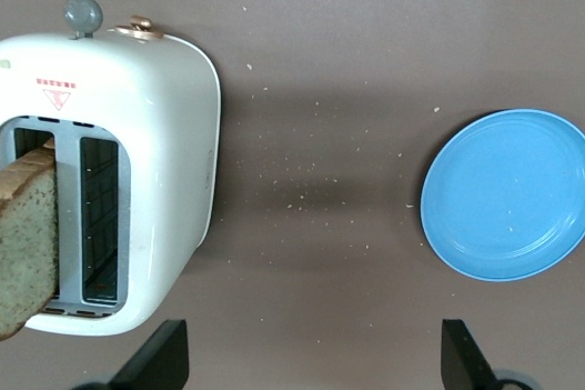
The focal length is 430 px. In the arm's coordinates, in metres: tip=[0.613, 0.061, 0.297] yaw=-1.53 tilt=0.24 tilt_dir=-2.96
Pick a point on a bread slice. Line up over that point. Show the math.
Bread slice: pixel (20, 193)
Spot straight below the gripper: (323, 133)
Error right in the picture ≈ -0.184 m
Error up in the picture ≈ 0.015 m, after correcting for the viewing angle (in raw pixels, the point is below the landing spot)
Picture right, in the arm's axes = (cos(yaw), sin(yaw)) = (cos(-1.53), sin(-1.53)) = (0.041, -0.999)
Picture up, in the arm's axes = (-sin(yaw), cos(yaw)) = (0.999, 0.041)
Move = error right × picture right + error up × picture up = -0.184 × (0.041, -0.999) + 0.015 × (0.999, 0.041) = (0.007, 0.184) m
Goal = tip + move = (0.613, 0.061) + (0.007, 0.184) = (0.620, 0.245) m
Distance to move = √(0.007² + 0.184²) = 0.184 m
Already lined up (within 0.02 m)? 0.184 ≥ 0.02, so no
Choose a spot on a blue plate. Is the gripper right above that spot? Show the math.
Blue plate: pixel (511, 197)
Spot straight below the gripper: (323, 133)
Error right in the picture ≈ 0.207 m
Error up in the picture ≈ -0.078 m
Picture right, in the arm's axes = (cos(yaw), sin(yaw)) = (cos(-1.53), sin(-1.53)) = (0.041, -0.999)
Picture up, in the arm's axes = (-sin(yaw), cos(yaw)) = (0.999, 0.041)
Move = error right × picture right + error up × picture up = 0.207 × (0.041, -0.999) + (-0.078) × (0.999, 0.041) = (-0.069, -0.210) m
Goal = tip + move = (0.613, 0.061) + (-0.069, -0.210) = (0.544, -0.149) m
Distance to move = √((-0.069)² + (-0.210)²) = 0.221 m
Lined up (within 0.02 m)? 0.221 ≥ 0.02, so no
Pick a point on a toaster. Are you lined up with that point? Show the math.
Toaster: pixel (125, 97)
Spot straight below the gripper: (323, 133)
Error right in the picture ≈ -0.123 m
Error up in the picture ≈ 0.068 m
Picture right, in the arm's axes = (cos(yaw), sin(yaw)) = (cos(-1.53), sin(-1.53)) = (0.041, -0.999)
Picture up, in the arm's axes = (-sin(yaw), cos(yaw)) = (0.999, 0.041)
Move = error right × picture right + error up × picture up = -0.123 × (0.041, -0.999) + 0.068 × (0.999, 0.041) = (0.063, 0.126) m
Goal = tip + move = (0.613, 0.061) + (0.063, 0.126) = (0.676, 0.187) m
Distance to move = √(0.063² + 0.126²) = 0.141 m
Lined up (within 0.02 m)? 0.141 ≥ 0.02, so no
